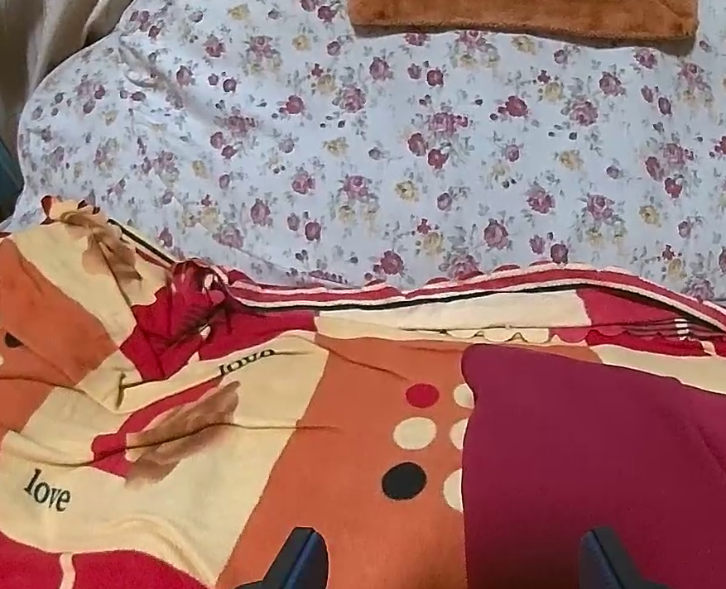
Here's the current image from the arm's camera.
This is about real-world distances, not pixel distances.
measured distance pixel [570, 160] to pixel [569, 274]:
12.5 cm
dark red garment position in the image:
[629, 512]
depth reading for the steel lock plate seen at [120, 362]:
no steel lock plate in view
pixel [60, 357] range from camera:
42.3 cm
